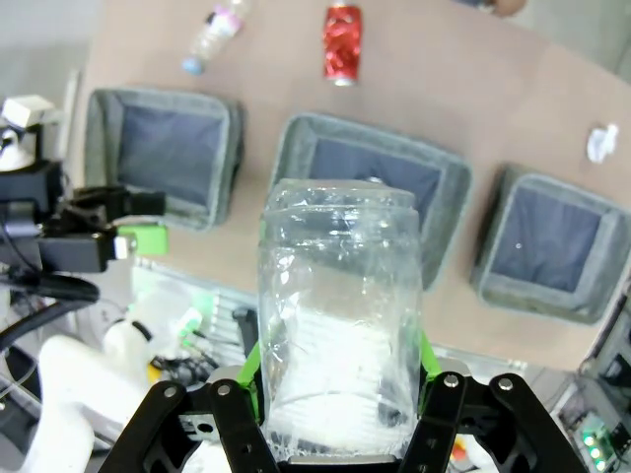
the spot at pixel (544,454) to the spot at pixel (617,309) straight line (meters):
2.047
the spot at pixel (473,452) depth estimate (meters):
0.617
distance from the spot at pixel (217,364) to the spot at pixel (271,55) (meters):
0.756
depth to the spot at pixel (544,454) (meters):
0.067
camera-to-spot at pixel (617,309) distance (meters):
1.393
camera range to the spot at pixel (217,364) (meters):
0.913
